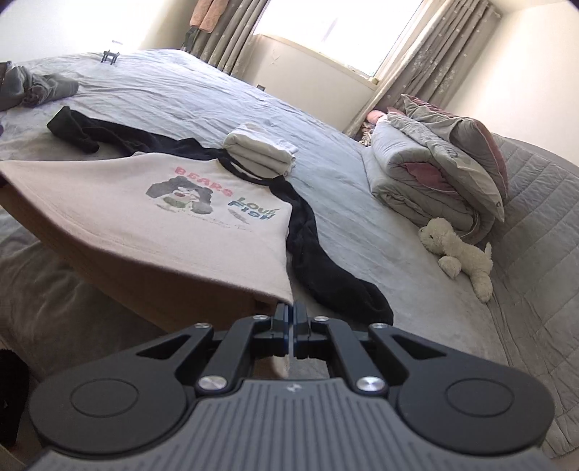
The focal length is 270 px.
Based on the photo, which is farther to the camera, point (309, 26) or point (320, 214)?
point (309, 26)

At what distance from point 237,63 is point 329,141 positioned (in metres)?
1.76

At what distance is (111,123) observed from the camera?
1.385 feet

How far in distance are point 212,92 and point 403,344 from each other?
1204 mm

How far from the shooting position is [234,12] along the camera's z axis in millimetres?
1890

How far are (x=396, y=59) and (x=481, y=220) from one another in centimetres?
205.4

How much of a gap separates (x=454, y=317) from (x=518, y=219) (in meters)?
0.63

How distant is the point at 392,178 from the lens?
888mm

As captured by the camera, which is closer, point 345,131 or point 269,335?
point 269,335

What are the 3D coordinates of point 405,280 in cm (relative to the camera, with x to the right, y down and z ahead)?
(25.6, 8.9, 56.5)

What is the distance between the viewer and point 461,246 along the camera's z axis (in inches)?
28.64

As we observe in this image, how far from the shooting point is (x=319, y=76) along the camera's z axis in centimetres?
230.1

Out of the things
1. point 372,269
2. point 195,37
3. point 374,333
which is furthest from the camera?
point 195,37

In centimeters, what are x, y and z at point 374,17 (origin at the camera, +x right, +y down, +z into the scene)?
(84.1, -226.5, 194.0)

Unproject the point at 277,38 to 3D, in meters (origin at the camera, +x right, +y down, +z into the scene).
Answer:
(-0.146, -2.002, 2.124)

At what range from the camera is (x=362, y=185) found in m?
0.95

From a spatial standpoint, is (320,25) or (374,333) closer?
(374,333)

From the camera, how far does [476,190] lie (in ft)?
2.45

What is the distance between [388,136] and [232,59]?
202.6cm

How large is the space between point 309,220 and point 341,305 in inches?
7.76

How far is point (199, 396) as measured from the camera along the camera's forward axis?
0.05 metres

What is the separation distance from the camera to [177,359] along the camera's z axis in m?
0.06

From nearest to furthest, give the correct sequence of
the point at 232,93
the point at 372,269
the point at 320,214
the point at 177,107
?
the point at 372,269, the point at 320,214, the point at 177,107, the point at 232,93
